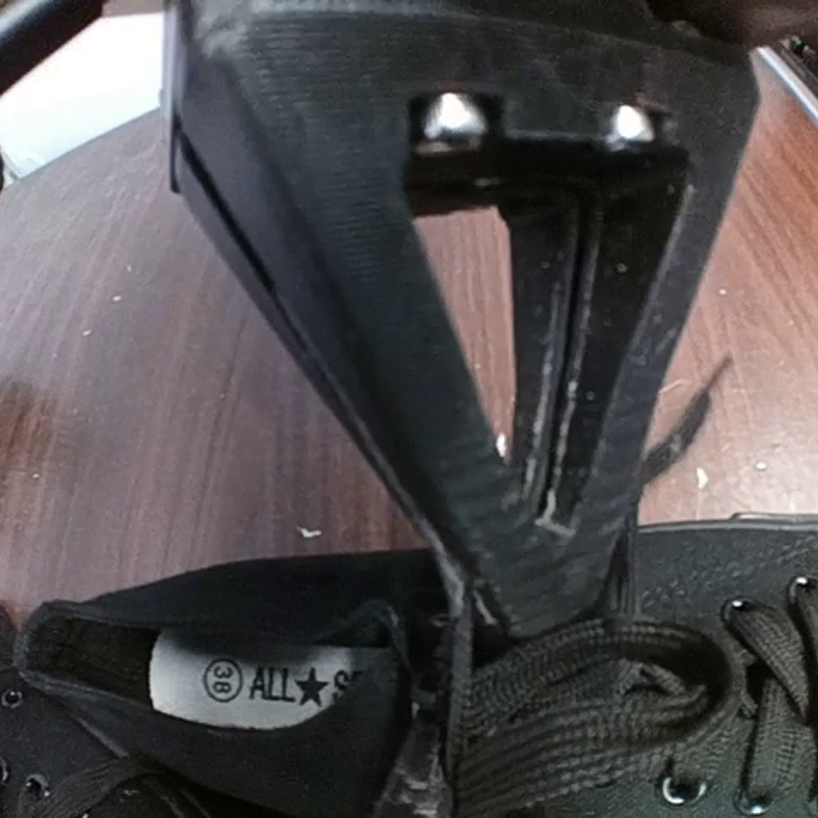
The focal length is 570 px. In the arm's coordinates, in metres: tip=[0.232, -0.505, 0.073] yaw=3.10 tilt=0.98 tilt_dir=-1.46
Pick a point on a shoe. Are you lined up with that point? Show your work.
Shoe: pixel (256, 677)
Spot straight below the gripper: (508, 726)
Offset right in the image ~ -0.067 m
Offset up in the image ~ 0.010 m
Image right, in the arm's axes = (cos(yaw), sin(yaw)) = (cos(3.10), sin(3.10)) = (-0.999, 0.042)
Image up, in the arm's axes = (-sin(yaw), cos(yaw)) = (-0.042, -0.999)
Move = offset right * image right + offset up * image up = -0.067 * (-0.999, 0.042) + 0.010 * (-0.042, -0.999) = (0.067, -0.013) m
Target = tip + move = (0.232, -0.505) + (0.067, -0.013) = (0.299, -0.518) m
Length of the move = sqrt(0.067**2 + (-0.013)**2) = 0.068 m
Lined up (within 0.02 m)? 0.068 >= 0.02, so no
